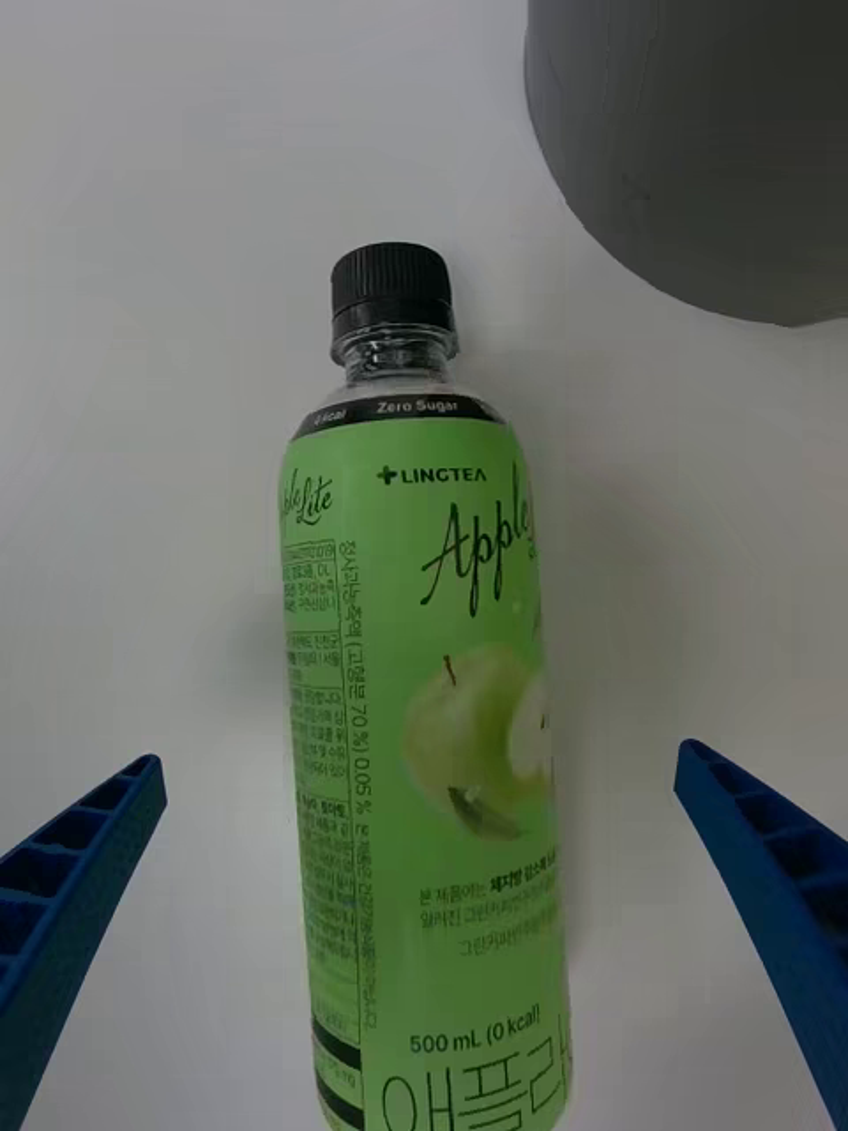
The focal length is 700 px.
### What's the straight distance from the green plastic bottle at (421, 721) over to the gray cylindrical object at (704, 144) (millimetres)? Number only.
134

